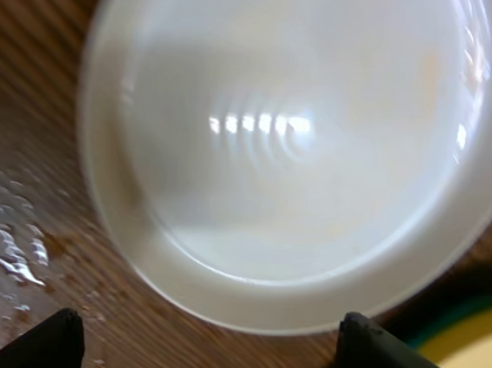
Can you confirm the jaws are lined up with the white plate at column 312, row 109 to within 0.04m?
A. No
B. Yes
A
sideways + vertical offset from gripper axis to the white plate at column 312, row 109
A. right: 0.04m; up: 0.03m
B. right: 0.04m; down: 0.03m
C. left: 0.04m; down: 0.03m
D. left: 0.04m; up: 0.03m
A
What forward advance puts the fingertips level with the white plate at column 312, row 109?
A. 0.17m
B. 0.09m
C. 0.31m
B
